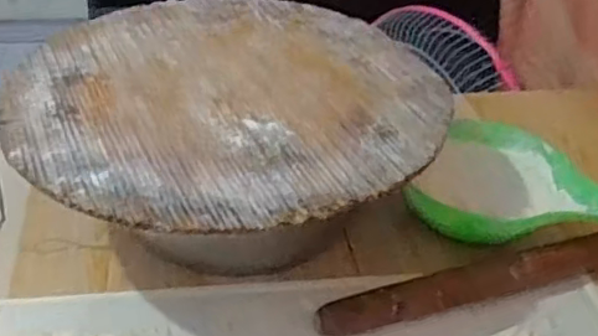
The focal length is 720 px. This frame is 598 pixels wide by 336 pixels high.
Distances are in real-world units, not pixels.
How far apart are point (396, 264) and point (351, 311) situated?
0.084 m

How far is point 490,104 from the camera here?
86.3 centimetres

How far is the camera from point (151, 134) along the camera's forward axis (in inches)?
20.92

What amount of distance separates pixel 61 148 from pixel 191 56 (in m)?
0.168

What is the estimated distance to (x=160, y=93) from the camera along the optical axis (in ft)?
1.899

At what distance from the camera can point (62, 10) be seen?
1985 millimetres

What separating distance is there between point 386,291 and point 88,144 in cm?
25.4

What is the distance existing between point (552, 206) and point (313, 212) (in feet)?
0.879

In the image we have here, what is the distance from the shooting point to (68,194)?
1.557 feet

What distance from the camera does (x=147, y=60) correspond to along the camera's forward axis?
62.5 cm

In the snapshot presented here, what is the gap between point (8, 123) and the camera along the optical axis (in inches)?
21.37

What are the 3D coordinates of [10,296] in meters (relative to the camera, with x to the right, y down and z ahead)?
(-0.236, 0.106, 0.561)

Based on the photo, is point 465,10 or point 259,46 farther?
point 465,10

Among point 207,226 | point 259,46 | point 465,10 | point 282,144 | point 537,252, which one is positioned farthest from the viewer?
point 465,10

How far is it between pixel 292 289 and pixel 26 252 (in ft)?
0.764

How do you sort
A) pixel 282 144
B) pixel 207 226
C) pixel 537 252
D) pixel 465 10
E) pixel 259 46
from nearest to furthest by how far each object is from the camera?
pixel 207 226 → pixel 282 144 → pixel 537 252 → pixel 259 46 → pixel 465 10

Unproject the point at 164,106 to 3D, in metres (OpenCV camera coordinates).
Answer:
(-0.108, -0.049, 0.563)

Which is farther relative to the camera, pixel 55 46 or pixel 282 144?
pixel 55 46

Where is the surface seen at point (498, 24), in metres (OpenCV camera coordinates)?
(0.279, -0.206, 1.078)

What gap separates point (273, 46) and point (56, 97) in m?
0.205

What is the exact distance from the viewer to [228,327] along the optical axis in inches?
21.61

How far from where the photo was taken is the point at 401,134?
0.555m

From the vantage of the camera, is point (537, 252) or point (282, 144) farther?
point (537, 252)
